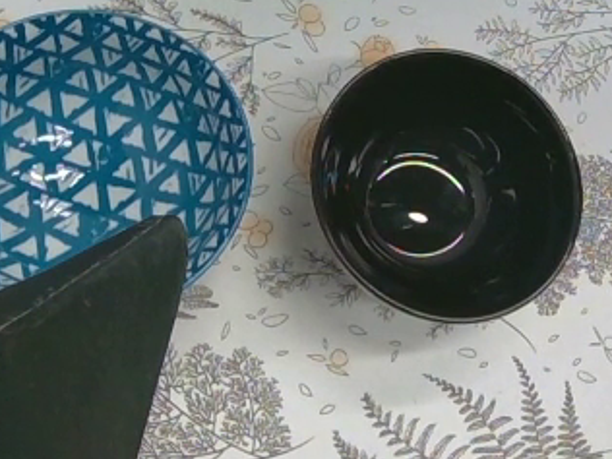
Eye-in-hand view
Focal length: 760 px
What's the range from the camera to point (124, 22)? Use centimetres.
=> 29.3 cm
does the black bowl located at (446, 181) sit further than 60 cm away from the lens
Answer yes or no.
=> No
Find the distance between the blue triangle-patterned bowl located at (72, 148) and the camera. Use centimetres.
=> 32.7 cm
Checking: how far is point (564, 318) from my camera right now? Use centimetres.
=> 35.4 cm
